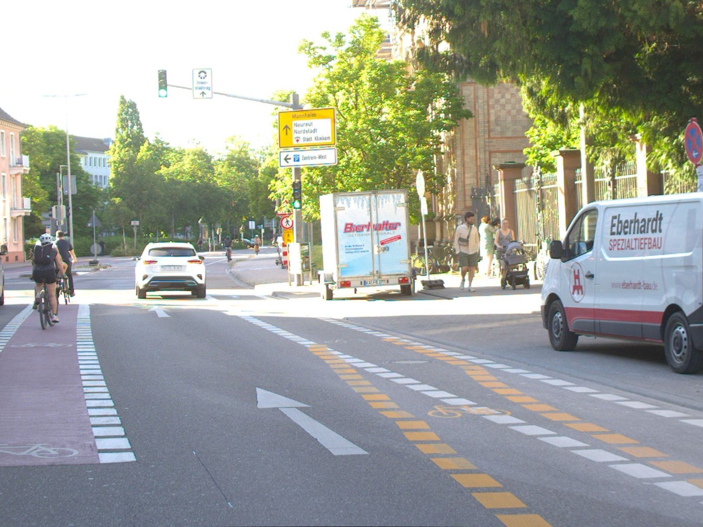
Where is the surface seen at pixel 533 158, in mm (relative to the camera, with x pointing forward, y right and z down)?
(46976, 5656, -3251)

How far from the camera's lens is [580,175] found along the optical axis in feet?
117

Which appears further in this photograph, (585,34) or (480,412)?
(585,34)

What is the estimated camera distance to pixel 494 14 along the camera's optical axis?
84.3 feet

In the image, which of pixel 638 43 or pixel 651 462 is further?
pixel 638 43

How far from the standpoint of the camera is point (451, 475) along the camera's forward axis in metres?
9.83

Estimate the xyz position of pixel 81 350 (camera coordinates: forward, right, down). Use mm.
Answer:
(20996, -3773, 1204)

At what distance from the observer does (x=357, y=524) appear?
8.23m

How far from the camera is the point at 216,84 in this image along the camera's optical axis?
4392 centimetres

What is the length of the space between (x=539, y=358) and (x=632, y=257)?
74.5 inches

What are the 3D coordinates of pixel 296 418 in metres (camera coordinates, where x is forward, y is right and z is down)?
(13.00, -0.48, 1.33)

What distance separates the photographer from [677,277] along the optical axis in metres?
16.4

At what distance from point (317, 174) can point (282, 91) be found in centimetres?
298

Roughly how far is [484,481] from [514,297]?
23.1 m

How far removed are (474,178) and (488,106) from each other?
7.39 ft

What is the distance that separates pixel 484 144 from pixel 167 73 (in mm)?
10172

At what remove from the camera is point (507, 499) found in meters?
8.87

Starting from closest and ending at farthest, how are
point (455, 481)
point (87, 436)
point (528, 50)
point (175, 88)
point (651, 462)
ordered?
point (455, 481), point (651, 462), point (87, 436), point (528, 50), point (175, 88)

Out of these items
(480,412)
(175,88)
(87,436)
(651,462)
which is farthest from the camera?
(175,88)

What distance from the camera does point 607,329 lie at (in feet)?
60.5

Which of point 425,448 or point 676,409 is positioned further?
point 676,409

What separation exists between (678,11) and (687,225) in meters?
10.5

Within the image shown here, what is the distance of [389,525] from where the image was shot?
324 inches
